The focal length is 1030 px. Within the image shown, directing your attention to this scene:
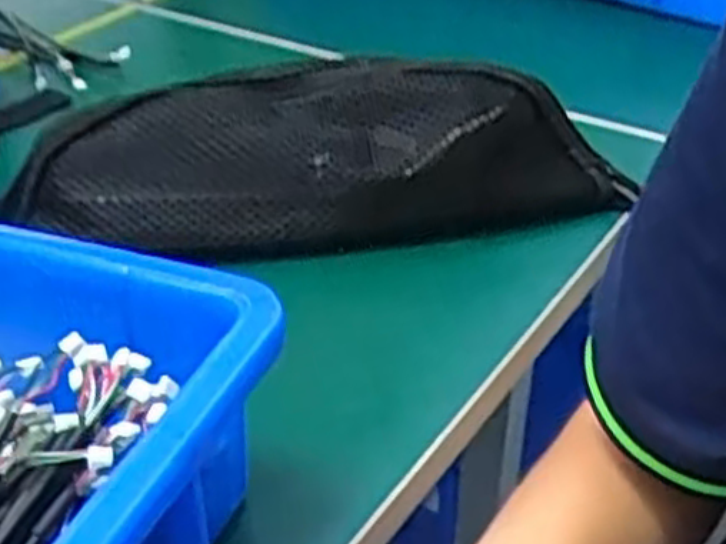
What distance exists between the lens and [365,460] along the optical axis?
0.363 meters

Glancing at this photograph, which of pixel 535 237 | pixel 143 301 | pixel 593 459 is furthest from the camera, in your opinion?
pixel 535 237

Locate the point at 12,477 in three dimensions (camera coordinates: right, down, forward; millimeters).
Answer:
(-89, 52, 260)

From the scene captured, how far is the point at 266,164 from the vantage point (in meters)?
0.462

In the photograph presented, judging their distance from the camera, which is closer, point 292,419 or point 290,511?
point 290,511

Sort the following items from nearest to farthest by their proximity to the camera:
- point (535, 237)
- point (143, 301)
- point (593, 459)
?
point (143, 301)
point (593, 459)
point (535, 237)

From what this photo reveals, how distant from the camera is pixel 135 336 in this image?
1.092ft

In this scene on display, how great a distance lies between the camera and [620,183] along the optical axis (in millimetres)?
488

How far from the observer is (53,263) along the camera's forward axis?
0.336 m

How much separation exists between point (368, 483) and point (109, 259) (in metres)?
0.116

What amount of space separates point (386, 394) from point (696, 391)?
12.1 cm

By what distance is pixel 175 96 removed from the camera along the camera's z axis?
1.539ft

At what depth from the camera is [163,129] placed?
18.32 inches

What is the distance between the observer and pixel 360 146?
0.466 metres

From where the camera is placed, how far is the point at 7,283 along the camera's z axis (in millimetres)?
345

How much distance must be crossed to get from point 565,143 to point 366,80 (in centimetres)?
9.7

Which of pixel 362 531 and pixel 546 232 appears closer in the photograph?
pixel 362 531

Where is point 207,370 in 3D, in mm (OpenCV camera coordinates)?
(-43, 27, 284)

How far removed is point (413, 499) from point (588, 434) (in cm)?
7.4

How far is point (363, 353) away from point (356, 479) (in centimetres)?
6.8

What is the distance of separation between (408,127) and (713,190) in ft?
0.638

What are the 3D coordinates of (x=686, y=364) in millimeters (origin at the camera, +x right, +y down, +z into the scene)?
(98, 28, 311)

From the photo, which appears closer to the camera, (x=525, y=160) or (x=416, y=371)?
(x=416, y=371)
